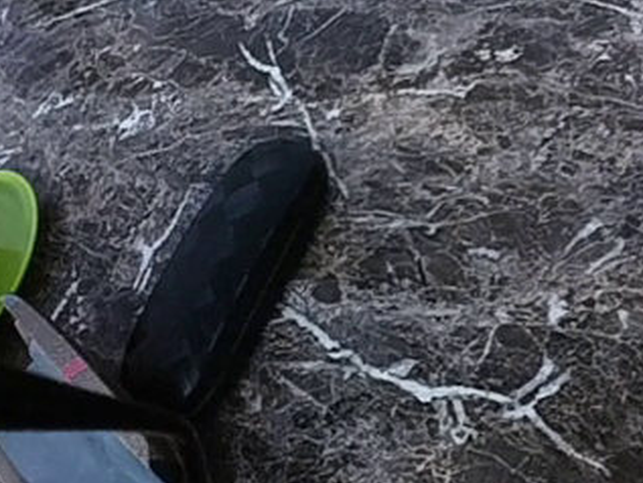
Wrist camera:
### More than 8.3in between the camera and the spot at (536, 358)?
Yes.

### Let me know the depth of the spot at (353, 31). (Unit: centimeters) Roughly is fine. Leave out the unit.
44

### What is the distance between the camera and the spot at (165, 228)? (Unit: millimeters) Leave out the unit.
418

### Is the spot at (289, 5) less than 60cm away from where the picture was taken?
Yes.

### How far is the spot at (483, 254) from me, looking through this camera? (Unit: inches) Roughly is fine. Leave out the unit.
13

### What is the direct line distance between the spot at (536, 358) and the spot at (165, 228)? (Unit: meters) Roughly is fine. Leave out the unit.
0.23

